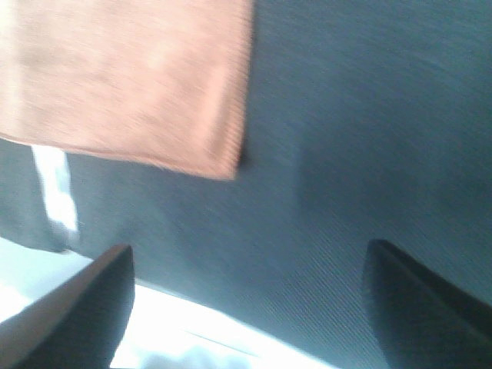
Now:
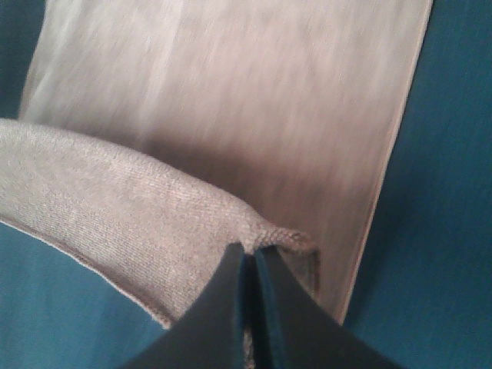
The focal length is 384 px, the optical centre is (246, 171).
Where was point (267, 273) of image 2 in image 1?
on the gripper
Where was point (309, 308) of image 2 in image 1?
on the gripper
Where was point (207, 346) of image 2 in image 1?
on the gripper
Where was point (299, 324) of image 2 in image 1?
on the gripper
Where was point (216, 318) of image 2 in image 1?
on the gripper
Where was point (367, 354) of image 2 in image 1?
on the gripper
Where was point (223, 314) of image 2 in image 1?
on the gripper
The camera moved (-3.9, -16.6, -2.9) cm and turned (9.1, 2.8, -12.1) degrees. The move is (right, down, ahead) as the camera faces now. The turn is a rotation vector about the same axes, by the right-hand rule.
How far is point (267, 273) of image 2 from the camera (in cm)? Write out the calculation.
Match in image 1: it moves with the camera, so can't triangulate
Estimated depth ≈ 9.4 cm
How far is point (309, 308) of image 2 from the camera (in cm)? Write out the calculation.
Match in image 1: it moves with the camera, so can't triangulate
Estimated depth ≈ 8.0 cm
